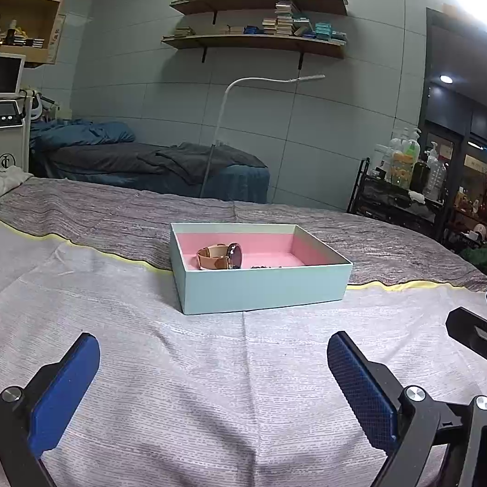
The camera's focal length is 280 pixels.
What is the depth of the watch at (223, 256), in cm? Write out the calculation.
Real span ≈ 5.7 cm
Endpoints: (198, 258), (242, 255)
Span in pixels = sqrt((242 - 198)^2 + (258 - 255)^2) = 44 px
Depth = focal length * real span / span in pixels = 280 * 5.7 / 44 = 36.3 cm
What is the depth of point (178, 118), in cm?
186.4
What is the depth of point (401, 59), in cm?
102.1
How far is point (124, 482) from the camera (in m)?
0.121
